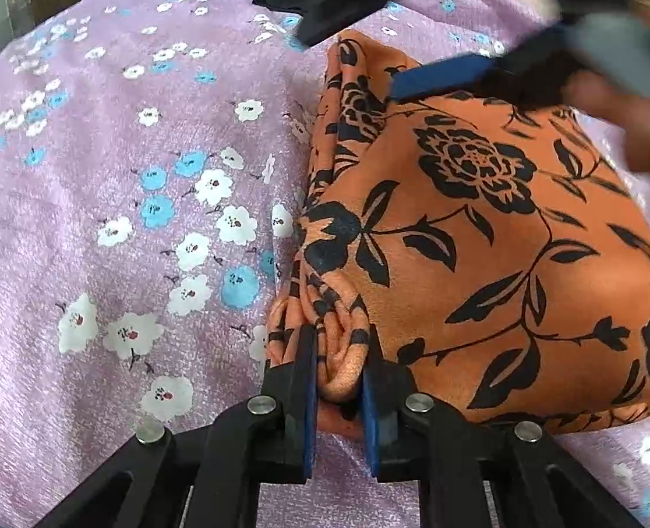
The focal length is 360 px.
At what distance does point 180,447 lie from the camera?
0.226 ft

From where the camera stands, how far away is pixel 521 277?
0.483 feet

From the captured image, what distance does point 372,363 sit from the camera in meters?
0.099

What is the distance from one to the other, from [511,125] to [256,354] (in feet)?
0.726

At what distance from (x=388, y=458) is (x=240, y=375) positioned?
8.2 cm

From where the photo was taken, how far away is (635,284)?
0.474 ft

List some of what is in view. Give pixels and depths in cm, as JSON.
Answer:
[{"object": "folded orange floral garment", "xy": [495, 251], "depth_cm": 15.4}, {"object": "lilac sheet", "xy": [41, 205], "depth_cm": 16.0}, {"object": "lilac bedsheet", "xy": [99, 170], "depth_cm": 18.3}]

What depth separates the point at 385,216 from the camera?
15.5cm

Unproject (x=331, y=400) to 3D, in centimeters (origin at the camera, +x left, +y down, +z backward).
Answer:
(-0.2, 4.1, -10.2)

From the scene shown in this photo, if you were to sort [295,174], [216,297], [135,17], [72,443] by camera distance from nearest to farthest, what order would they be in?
[72,443], [216,297], [295,174], [135,17]

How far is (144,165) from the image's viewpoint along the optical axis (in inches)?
7.54

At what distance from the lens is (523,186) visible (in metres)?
0.181

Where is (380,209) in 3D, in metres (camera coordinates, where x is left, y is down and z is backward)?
(-0.024, -0.024, -0.157)

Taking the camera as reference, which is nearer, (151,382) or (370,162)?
(151,382)

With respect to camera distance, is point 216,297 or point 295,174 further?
point 295,174

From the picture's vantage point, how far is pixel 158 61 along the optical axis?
274 millimetres

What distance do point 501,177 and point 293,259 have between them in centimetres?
12.5

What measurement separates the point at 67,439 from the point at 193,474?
83 millimetres
